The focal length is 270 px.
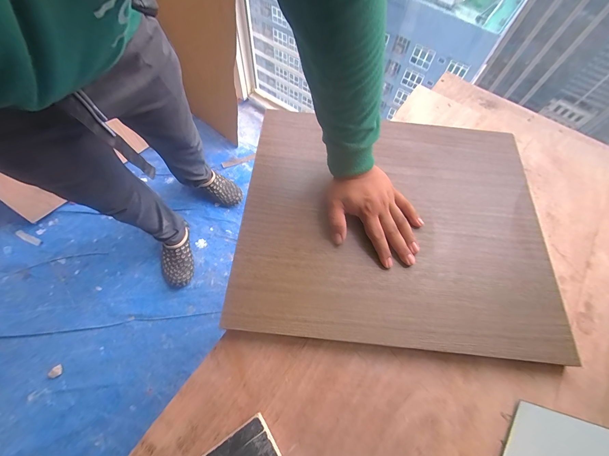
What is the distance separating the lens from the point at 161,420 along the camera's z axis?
0.326 meters

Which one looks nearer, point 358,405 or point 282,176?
point 358,405

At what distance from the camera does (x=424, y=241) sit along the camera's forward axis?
1.371 feet

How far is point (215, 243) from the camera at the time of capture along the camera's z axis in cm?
108.0

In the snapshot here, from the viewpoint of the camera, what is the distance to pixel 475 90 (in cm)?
59.9

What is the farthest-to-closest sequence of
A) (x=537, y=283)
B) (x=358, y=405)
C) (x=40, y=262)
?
(x=40, y=262), (x=537, y=283), (x=358, y=405)

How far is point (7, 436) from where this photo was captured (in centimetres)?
79.2

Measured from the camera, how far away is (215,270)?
1031mm

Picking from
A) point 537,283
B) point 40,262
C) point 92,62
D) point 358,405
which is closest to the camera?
point 92,62

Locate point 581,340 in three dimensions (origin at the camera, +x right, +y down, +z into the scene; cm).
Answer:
(38.6, 15.7, 38.0)

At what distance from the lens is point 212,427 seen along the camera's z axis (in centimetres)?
32.7

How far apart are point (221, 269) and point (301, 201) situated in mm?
697

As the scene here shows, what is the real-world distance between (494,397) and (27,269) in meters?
1.415

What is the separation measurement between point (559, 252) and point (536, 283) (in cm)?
10.5

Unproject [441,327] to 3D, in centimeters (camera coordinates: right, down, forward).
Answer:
(18.3, 13.3, 36.6)

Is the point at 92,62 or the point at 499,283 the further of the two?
the point at 499,283

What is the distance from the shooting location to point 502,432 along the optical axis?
33.7 centimetres

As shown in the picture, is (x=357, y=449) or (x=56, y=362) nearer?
(x=357, y=449)

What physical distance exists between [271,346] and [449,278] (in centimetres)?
26.8

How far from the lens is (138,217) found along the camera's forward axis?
2.585 ft

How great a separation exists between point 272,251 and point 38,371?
1.013 metres

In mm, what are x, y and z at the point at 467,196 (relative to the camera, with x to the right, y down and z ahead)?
(269, -52, 451)

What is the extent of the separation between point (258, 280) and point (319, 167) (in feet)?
0.712
